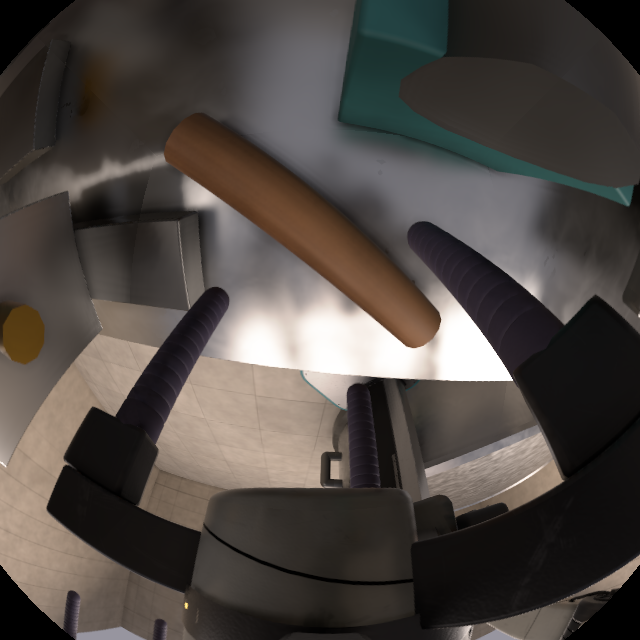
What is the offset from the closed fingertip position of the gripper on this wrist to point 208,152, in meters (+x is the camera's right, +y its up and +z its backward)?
(-0.064, 0.083, 0.046)

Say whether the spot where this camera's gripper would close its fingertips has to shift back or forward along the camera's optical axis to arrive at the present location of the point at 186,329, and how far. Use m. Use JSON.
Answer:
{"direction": "back", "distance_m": 0.047}

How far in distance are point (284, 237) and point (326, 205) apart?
2.9cm

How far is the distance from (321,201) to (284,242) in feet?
0.101

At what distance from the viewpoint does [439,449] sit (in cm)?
91.0

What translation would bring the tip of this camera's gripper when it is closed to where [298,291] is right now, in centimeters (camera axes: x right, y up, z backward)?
(-2.3, 1.8, -4.2)

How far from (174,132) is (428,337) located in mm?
205

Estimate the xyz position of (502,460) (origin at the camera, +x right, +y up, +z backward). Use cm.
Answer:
(98.8, -76.1, -89.4)

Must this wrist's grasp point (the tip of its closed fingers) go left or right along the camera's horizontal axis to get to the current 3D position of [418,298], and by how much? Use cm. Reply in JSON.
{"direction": "right", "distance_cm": 5.9}

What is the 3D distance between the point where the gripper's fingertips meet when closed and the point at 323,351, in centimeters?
8.3

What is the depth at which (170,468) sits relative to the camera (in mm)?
3057

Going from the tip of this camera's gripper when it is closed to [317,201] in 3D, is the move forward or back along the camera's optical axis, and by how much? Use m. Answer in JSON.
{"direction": "back", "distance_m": 0.021}

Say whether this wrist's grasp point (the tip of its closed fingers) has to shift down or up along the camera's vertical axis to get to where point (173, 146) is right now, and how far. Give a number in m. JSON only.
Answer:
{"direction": "up", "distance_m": 0.091}

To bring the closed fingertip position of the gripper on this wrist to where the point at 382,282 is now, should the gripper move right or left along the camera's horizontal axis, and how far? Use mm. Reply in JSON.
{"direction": "right", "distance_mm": 30}

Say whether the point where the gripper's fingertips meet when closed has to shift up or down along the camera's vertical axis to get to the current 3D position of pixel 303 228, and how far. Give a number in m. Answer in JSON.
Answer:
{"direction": "up", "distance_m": 0.044}

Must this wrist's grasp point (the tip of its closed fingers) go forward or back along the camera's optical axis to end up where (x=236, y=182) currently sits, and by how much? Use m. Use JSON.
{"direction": "back", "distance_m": 0.035}

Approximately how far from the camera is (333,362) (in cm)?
22.5

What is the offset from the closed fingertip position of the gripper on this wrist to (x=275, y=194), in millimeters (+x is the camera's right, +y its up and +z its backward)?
(-29, 60, 30)

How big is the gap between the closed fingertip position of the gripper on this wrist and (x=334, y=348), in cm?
8.0

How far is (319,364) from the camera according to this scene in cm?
22.6
